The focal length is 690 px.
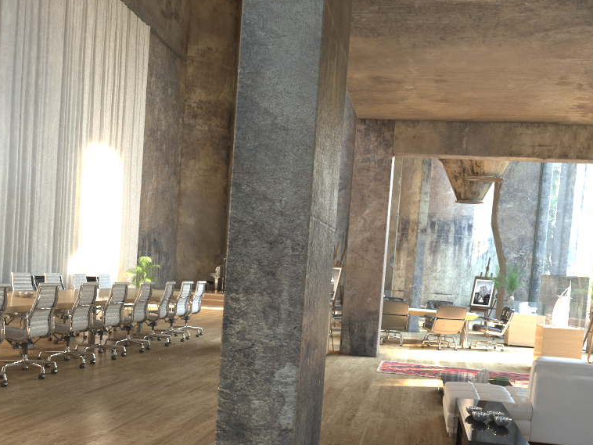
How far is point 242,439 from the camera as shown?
3663 millimetres

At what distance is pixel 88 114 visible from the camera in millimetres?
18804

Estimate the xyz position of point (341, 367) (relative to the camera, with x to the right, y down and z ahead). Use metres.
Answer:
(0.64, 2.06, 9.60)

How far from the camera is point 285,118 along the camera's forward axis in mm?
3763

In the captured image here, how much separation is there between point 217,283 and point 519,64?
1694cm

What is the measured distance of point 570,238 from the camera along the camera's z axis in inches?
1056

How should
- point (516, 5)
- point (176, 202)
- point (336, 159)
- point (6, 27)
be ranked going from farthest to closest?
point (176, 202)
point (6, 27)
point (516, 5)
point (336, 159)

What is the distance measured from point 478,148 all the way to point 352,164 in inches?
612

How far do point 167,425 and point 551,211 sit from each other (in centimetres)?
5602

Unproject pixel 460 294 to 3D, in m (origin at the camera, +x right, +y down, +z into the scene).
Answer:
(5.77, 2.54, 24.21)

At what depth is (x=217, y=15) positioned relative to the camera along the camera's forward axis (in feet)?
89.6

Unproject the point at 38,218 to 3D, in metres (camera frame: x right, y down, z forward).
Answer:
(-6.16, -0.09, 16.48)

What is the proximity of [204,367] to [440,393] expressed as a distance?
2994mm

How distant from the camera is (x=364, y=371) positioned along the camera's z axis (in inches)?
369

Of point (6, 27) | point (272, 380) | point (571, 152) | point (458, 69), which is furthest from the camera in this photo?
point (6, 27)

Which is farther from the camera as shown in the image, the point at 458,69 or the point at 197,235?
the point at 197,235

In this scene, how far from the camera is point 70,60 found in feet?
58.3

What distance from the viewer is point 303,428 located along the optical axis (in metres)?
3.94

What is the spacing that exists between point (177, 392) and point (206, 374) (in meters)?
1.35

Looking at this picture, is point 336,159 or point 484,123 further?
point 484,123

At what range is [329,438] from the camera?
5381 mm

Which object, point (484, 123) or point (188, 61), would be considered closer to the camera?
point (484, 123)

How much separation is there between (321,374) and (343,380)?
13.2 ft
